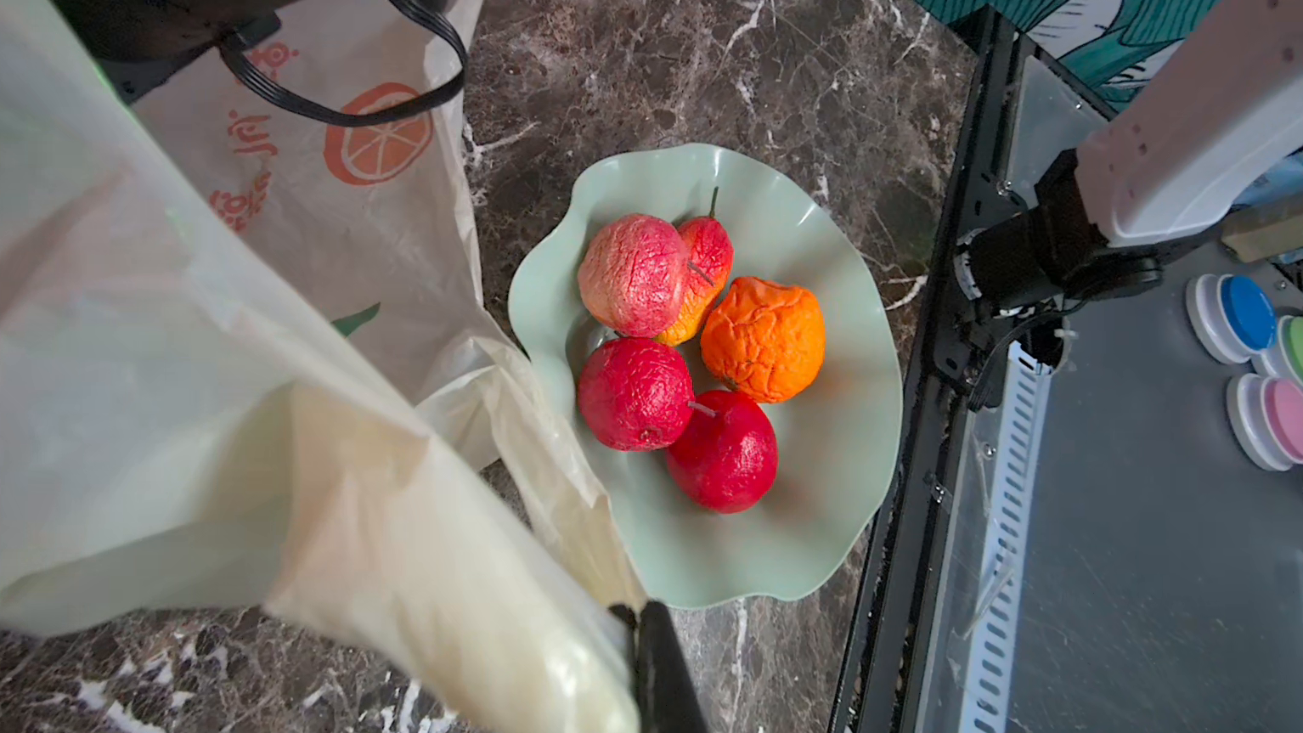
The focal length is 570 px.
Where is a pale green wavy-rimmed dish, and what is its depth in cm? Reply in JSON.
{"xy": [727, 555], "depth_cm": 28.2}
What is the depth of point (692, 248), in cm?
32.2
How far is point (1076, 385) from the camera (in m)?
0.483
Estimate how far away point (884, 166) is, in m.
0.471
